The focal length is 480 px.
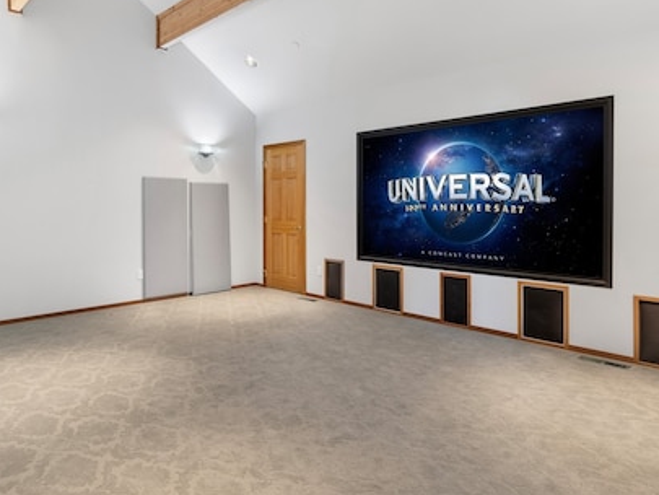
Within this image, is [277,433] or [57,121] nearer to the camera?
[277,433]

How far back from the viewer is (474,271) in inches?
209

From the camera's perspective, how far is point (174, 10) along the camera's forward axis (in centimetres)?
599

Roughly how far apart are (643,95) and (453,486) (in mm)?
3583

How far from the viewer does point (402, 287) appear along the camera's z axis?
236 inches

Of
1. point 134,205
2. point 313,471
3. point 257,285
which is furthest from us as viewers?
point 257,285

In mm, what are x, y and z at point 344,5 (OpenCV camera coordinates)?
(141, -2509, 4967)

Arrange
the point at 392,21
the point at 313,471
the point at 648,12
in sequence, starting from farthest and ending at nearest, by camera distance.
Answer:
the point at 392,21 > the point at 648,12 > the point at 313,471

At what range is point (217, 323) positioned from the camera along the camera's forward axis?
543 centimetres

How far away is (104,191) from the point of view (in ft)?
19.6

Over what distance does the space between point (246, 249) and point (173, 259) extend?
135 cm

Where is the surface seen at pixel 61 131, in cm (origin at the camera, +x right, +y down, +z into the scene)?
(-323, -140, 555)

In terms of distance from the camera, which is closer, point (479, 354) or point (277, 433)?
point (277, 433)

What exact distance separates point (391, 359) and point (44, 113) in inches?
188

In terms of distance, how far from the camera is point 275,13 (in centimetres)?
542

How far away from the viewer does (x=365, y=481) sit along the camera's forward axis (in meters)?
2.40

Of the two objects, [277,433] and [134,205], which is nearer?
[277,433]

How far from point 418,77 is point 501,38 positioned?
1.12 m

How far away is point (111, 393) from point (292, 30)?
4.36m

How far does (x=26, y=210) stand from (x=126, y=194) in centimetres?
122

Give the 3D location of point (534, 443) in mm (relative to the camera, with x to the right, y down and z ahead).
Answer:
(1141, 1098, 2831)

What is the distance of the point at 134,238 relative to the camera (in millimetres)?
6307

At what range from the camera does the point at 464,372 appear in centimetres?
401
